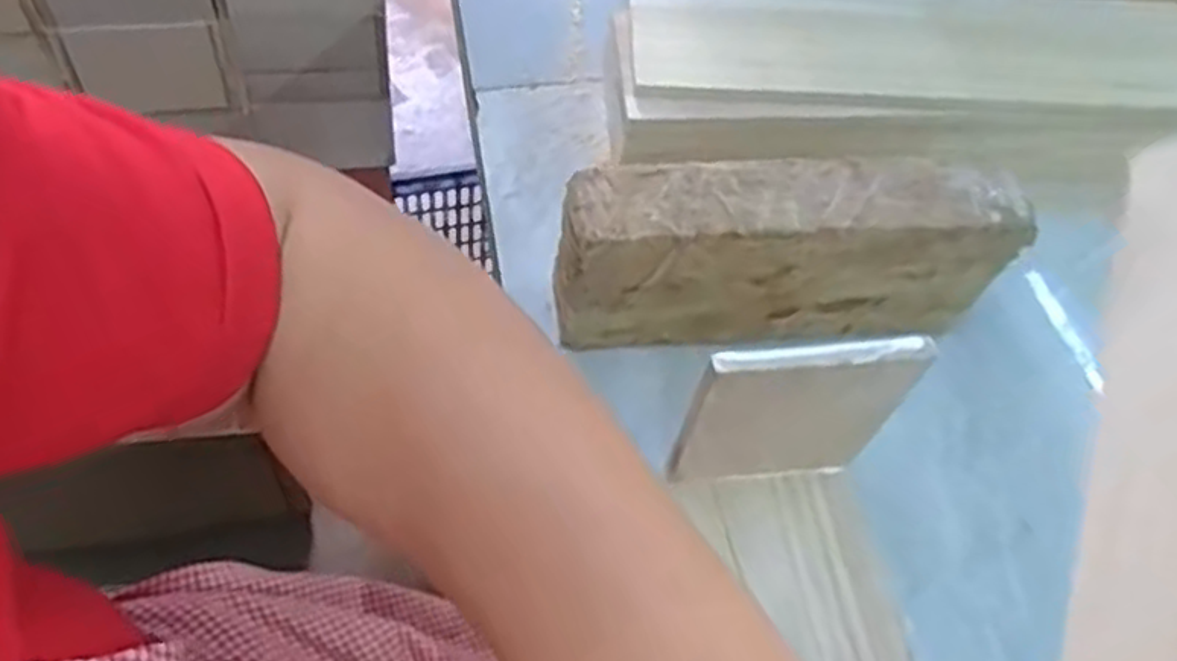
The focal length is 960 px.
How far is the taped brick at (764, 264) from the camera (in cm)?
47.4
